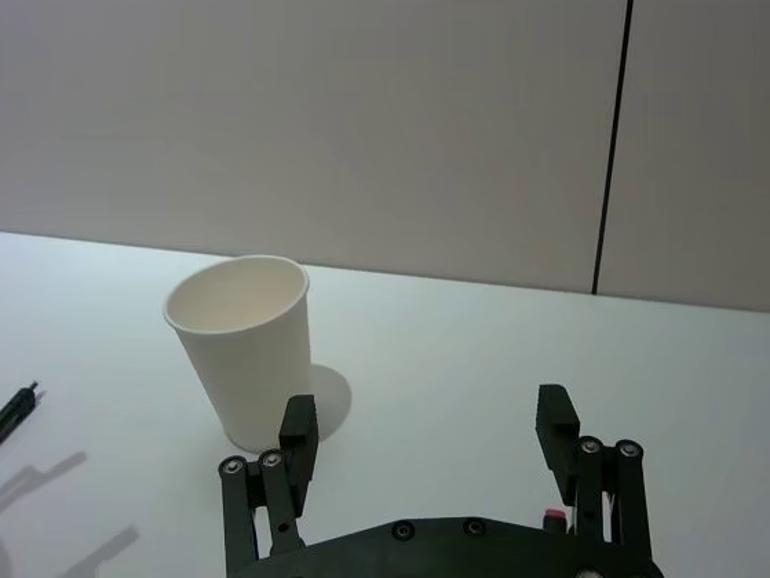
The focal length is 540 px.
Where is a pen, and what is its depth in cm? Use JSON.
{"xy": [18, 409], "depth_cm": 40.4}
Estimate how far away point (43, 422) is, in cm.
40.4
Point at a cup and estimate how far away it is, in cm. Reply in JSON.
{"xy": [238, 315], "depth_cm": 38.4}
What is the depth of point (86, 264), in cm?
59.6
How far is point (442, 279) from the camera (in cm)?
54.8
